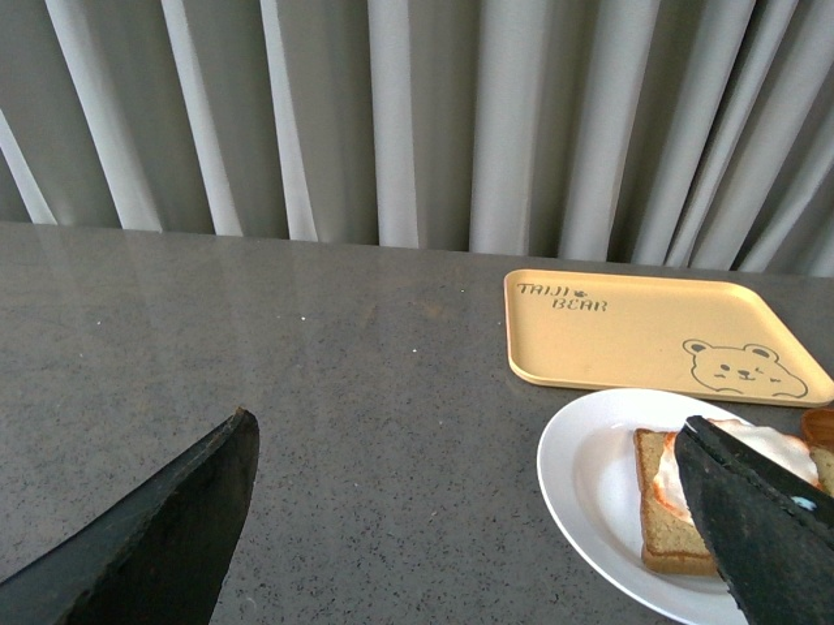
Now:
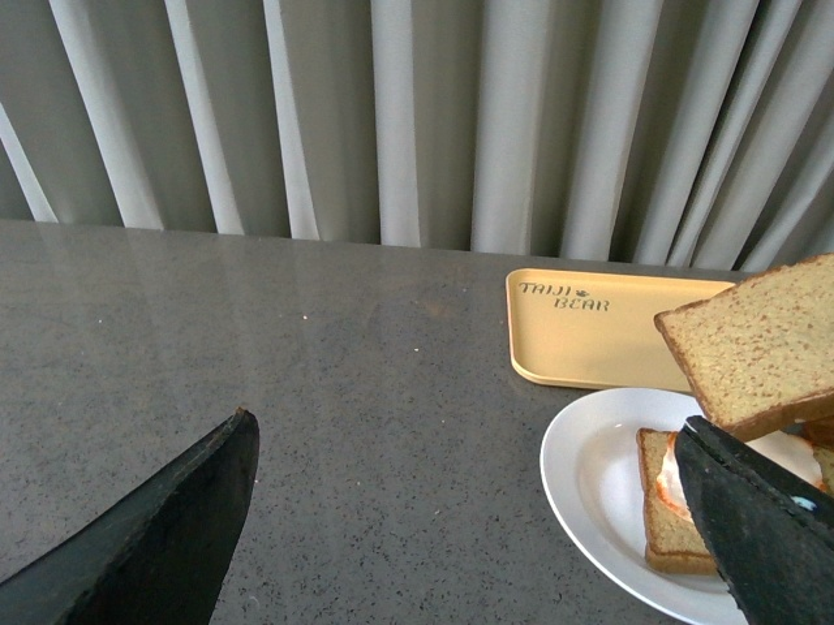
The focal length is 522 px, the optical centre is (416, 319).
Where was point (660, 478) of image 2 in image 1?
[656, 478]
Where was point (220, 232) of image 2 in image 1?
[219, 234]
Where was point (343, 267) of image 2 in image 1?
[341, 268]
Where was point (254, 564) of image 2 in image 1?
[252, 566]
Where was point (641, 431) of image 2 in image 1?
[638, 432]
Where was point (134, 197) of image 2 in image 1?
[133, 199]
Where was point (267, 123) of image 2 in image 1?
[265, 124]
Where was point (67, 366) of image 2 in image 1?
[65, 368]
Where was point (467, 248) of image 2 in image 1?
[465, 248]
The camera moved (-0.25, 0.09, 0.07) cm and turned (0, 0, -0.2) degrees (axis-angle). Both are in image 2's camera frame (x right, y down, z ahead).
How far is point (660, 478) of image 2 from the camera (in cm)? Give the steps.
Match in image 1: (656, 478)
Lens distortion: small
With the camera's turn undone = (656, 478) rotated by (0, 0, 0.2) degrees = (655, 479)
Shift in x = 655 - 660 = -5 px, too small to triangulate
Depth by eye ≈ 36.5 cm
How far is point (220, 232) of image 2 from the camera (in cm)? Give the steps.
Match in image 1: (219, 234)
Lens distortion: small
With the camera's turn undone = (219, 234) rotated by (0, 0, 0.2) degrees = (219, 233)
Shift in x = 219 - 220 = -1 px, too small to triangulate
Depth by eye ≈ 77.7 cm
